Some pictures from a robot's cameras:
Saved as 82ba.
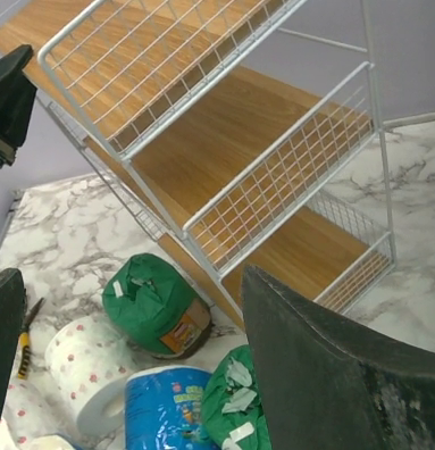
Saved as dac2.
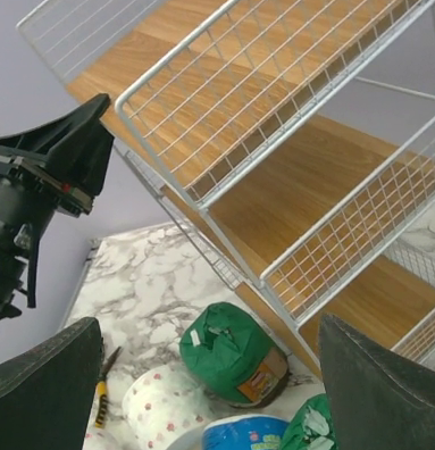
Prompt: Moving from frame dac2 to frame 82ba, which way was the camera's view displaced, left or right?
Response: right

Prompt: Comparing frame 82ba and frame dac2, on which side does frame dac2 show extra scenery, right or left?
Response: left

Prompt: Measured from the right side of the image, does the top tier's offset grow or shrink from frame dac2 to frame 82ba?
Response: grow

